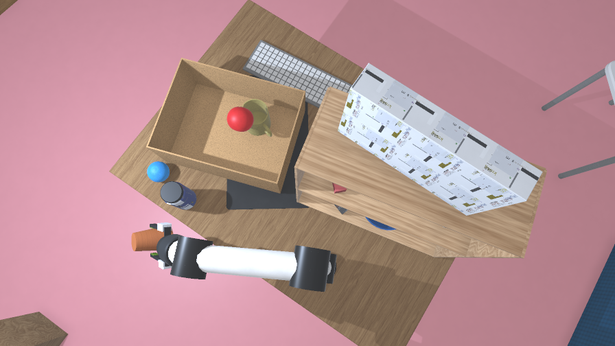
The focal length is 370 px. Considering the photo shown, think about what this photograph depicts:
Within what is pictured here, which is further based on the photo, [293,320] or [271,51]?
[293,320]

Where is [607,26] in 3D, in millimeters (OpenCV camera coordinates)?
(1736, -847, 2145)

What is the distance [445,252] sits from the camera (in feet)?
3.603

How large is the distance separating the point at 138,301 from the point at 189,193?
94.5cm

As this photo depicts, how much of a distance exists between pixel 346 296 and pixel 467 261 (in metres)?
0.948

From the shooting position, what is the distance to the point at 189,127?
1274 mm

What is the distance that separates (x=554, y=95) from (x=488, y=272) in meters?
1.053

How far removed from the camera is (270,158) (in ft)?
4.120

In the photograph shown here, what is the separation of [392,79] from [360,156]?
213mm

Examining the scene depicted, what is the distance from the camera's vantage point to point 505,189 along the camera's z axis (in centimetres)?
54.5

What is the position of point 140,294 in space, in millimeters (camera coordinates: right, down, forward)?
(-800, 583, 1776)

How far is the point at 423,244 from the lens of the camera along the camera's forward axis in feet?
3.940

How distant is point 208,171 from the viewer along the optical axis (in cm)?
121.4

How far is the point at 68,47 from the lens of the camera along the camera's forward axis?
205.0 centimetres

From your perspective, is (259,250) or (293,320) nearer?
(259,250)

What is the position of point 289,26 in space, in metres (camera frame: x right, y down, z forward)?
(-0.065, -0.542, 1.372)

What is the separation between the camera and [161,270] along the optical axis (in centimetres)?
180.2

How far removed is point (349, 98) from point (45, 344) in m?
1.770

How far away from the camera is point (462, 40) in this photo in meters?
2.107

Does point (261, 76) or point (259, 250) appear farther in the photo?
point (261, 76)

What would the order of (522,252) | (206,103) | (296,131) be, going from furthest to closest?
(206,103) → (296,131) → (522,252)

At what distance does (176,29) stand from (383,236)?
1663 millimetres

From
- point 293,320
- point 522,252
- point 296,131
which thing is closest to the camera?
point 522,252
